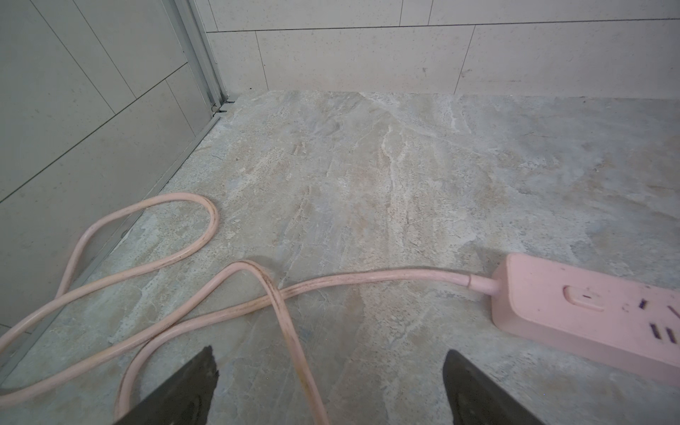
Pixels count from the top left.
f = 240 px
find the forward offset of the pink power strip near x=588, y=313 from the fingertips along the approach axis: about 37 mm
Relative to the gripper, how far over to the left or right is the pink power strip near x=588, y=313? 149 mm to the right
